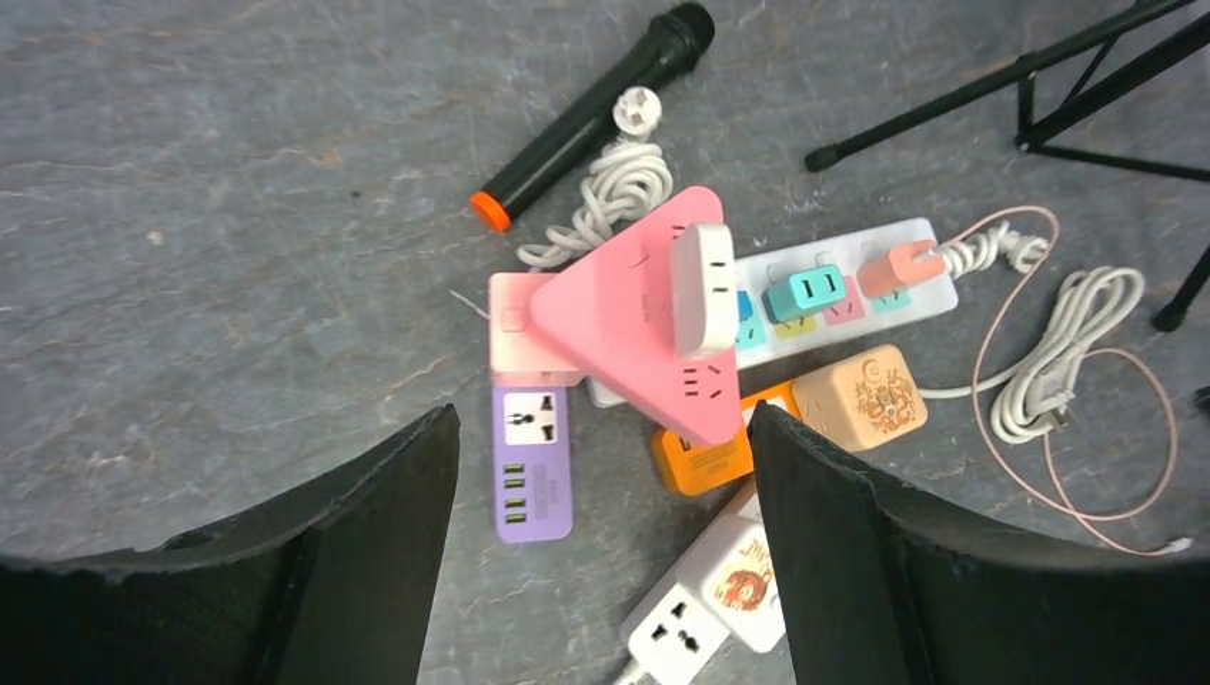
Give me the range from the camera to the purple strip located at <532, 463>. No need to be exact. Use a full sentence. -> The estimated depth of the purple strip located at <532, 463> from the camera is 40 centimetres.
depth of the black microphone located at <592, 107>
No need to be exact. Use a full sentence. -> The camera is separated from the black microphone located at <592, 107> by 45 centimetres.
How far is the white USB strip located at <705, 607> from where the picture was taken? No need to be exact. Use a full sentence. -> The camera sees the white USB strip located at <705, 607> at a depth of 36 centimetres.
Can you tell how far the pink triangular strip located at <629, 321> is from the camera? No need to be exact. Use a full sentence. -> In this image, the depth of the pink triangular strip located at <629, 321> is roughly 34 centimetres.
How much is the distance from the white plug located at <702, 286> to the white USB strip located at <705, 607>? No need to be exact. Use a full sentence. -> The actual distance between the white plug located at <702, 286> and the white USB strip located at <705, 607> is close to 20 centimetres.
